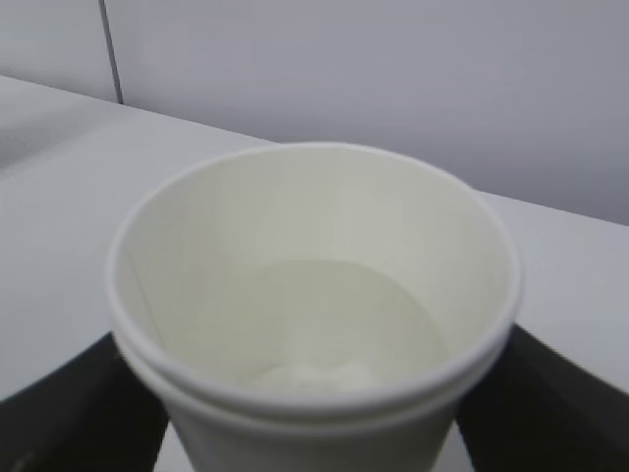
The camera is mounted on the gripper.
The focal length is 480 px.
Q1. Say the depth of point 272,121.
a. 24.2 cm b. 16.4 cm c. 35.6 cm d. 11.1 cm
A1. c

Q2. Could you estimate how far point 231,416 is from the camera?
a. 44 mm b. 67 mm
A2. b

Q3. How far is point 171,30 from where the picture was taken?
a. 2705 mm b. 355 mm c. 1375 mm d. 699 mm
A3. b

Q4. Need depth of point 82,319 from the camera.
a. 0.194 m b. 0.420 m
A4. a

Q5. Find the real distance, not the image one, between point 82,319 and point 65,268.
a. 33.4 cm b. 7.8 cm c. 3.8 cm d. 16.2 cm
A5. c

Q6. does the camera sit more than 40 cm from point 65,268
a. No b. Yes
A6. a

